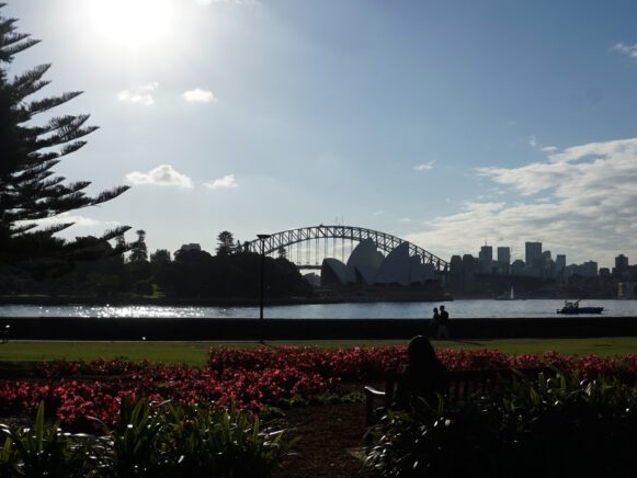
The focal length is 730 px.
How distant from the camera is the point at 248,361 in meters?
15.5

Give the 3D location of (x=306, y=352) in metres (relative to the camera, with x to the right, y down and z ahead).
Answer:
(-0.23, 2.46, 16.06)

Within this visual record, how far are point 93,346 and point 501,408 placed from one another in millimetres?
19644

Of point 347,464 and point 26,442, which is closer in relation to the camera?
point 26,442

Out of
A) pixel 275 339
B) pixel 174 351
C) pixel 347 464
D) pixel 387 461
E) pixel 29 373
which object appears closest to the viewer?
pixel 387 461

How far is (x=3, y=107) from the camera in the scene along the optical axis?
22689mm

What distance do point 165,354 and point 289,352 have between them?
15.4 feet

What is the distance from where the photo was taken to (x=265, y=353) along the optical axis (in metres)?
16.0

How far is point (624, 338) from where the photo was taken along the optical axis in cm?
2637

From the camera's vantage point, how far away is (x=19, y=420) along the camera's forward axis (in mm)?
9373

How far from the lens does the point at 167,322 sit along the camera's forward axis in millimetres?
28766

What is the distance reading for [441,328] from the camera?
26.7 metres

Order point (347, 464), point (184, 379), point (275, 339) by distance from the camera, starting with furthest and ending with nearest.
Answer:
point (275, 339)
point (184, 379)
point (347, 464)

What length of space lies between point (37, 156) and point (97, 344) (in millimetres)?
6517

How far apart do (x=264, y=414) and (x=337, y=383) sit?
12.0 ft

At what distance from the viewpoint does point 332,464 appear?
675cm

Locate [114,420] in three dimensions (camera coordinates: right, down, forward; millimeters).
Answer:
(-2068, 1855, 7831)

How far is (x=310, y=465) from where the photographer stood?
667 cm

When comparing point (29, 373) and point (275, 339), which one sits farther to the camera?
point (275, 339)

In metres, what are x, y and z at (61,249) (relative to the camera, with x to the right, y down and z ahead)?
(-8.63, 0.33, 25.90)

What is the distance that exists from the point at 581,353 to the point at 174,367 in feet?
33.3

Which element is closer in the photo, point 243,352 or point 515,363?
point 515,363

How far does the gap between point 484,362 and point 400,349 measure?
244cm
